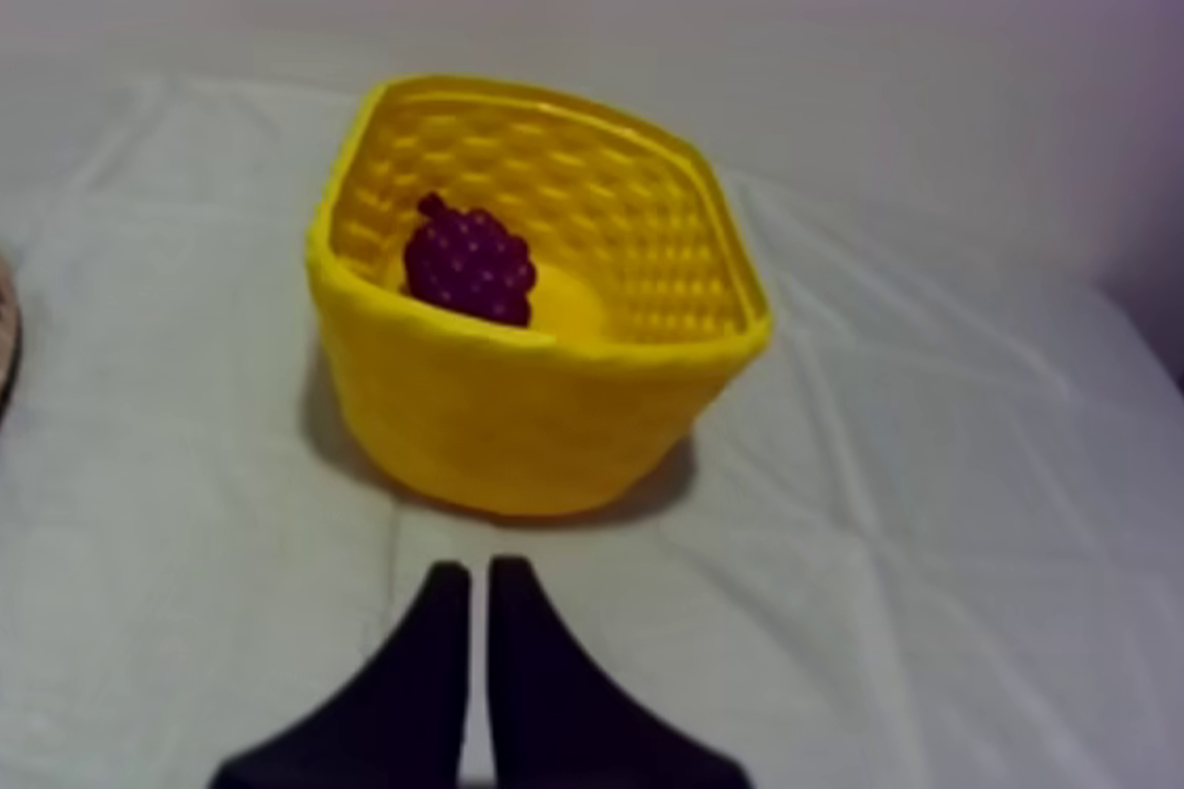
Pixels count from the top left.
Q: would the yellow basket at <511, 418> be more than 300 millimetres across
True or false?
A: False.
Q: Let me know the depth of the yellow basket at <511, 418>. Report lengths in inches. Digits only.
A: 11.5
